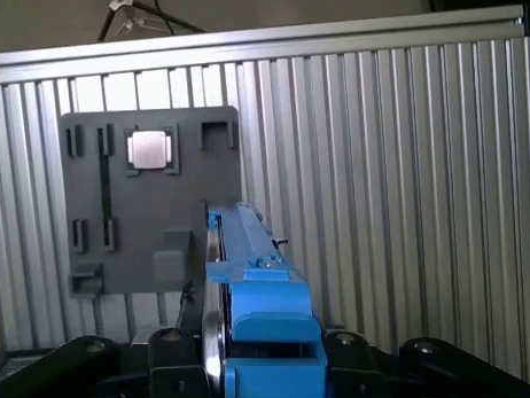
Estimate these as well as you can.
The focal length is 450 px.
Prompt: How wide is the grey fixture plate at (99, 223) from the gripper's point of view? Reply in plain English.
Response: Approximately 20.4 cm.

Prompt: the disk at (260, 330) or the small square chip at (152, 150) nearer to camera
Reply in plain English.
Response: The disk, by the look of it.

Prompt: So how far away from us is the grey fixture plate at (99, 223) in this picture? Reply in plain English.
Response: Around 52.6 cm.

